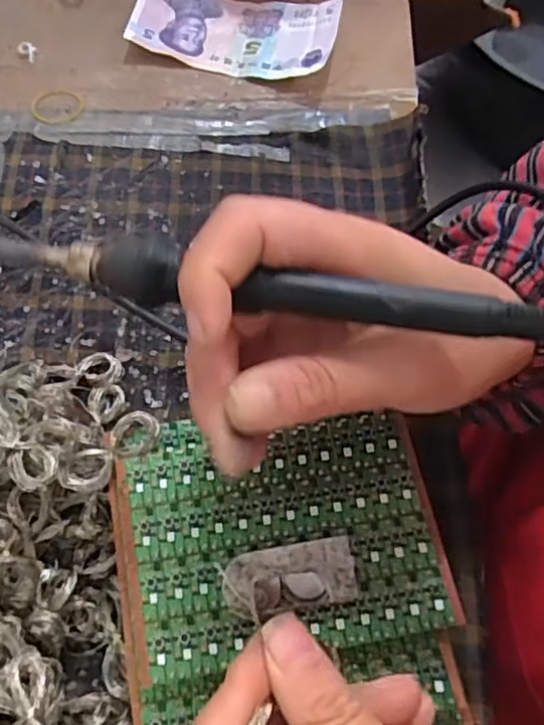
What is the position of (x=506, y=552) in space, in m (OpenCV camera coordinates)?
(0.117, 0.095, 0.357)

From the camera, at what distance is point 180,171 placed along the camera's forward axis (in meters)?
0.368

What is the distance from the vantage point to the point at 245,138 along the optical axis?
0.380 meters

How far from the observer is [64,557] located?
0.962 feet

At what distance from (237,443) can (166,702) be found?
0.414ft

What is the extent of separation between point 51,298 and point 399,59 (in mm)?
267

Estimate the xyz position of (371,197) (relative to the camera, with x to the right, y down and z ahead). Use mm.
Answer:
(54, -96, 371)

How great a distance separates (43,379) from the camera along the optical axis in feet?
1.019

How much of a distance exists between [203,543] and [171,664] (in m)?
0.045

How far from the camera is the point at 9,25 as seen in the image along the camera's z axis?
395 mm

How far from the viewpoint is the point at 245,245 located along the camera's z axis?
18.3cm

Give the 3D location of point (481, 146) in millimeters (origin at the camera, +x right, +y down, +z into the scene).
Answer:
(229, -247, 737)

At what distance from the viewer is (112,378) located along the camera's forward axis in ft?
1.042

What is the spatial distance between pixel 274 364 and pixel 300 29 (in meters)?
0.300

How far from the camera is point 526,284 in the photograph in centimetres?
23.8

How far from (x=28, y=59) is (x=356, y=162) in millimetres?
218

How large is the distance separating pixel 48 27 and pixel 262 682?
0.400 meters

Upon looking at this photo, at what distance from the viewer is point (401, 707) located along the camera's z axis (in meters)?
0.201
